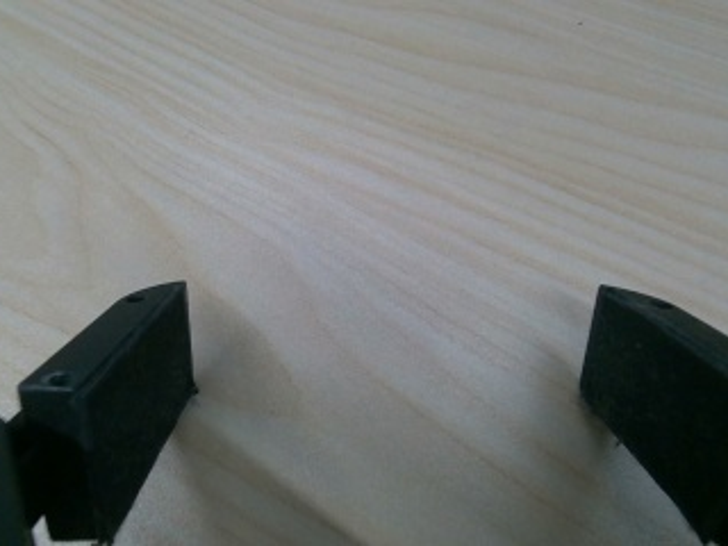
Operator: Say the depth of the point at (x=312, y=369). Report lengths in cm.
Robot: Roughly 10.3 cm.
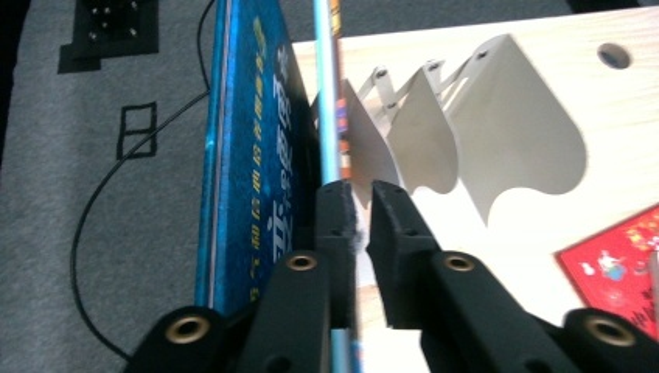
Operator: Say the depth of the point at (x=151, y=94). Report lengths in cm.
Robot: Roughly 117.6 cm.
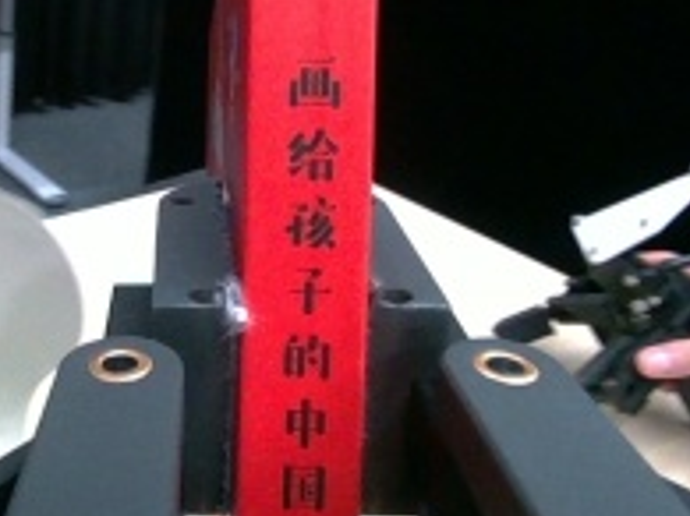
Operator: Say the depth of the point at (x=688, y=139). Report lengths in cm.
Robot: Roughly 139.0 cm.
